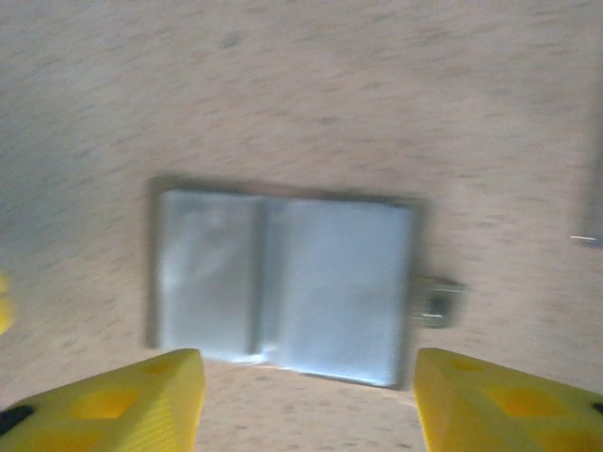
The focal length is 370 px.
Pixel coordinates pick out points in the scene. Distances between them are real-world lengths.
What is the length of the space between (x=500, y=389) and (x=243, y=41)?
20.1 centimetres

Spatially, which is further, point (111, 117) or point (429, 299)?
point (111, 117)

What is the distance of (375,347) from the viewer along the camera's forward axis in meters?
0.193

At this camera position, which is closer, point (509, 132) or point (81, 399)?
point (81, 399)

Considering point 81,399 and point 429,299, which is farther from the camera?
point 429,299

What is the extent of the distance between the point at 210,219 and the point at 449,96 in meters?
0.145

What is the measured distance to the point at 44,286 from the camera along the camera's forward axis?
0.242 meters

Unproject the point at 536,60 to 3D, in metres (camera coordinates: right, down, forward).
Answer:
(0.113, -0.082, 0.176)

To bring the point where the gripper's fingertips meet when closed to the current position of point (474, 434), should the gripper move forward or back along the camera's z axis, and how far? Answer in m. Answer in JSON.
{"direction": "back", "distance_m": 0.030}

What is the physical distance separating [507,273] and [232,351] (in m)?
0.153

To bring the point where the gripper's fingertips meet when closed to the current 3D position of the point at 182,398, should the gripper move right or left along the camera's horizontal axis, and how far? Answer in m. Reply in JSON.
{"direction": "left", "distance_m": 0.028}

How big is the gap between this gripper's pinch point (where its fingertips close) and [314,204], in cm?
11.2

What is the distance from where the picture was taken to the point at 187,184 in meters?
0.216

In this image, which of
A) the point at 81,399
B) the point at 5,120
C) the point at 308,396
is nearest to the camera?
the point at 81,399

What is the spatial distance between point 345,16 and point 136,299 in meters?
0.204

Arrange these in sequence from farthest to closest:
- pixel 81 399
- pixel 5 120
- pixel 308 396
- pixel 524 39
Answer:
pixel 5 120 > pixel 308 396 > pixel 524 39 > pixel 81 399

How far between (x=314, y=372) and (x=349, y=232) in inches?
3.12

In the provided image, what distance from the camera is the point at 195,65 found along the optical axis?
0.683 ft

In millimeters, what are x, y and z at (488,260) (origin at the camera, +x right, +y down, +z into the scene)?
(95, 16, 188)

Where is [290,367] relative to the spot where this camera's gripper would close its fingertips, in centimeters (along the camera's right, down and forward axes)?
(-0.8, 4.1, 11.0)

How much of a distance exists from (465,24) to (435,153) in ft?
0.208

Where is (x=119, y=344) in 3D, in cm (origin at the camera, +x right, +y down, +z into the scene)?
(-11.8, 7.3, 23.5)

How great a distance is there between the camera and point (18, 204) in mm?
240

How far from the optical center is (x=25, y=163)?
0.236 metres

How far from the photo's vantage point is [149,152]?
21.9 centimetres

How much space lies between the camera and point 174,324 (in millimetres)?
210

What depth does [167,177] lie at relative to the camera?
0.218 metres
